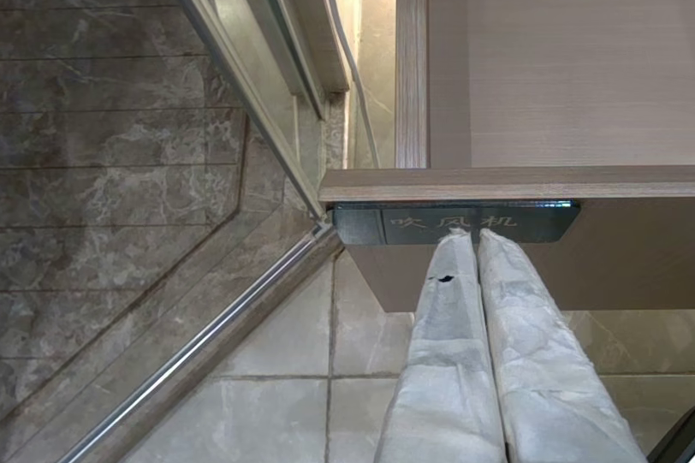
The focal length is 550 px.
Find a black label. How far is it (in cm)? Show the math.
Position in the image: (399, 222)
Endpoints: (335, 224), (574, 221)
Size in pixels = √((574 - 335)² + (224 - 221)²) = 239 px
Physical size ≈ 9.5 cm
Depth = focal length × physical size / size in pixels = 550 × 9.5 / 239 = 21.9 cm
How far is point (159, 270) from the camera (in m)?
0.641
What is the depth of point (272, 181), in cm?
67.8
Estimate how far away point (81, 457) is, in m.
0.569
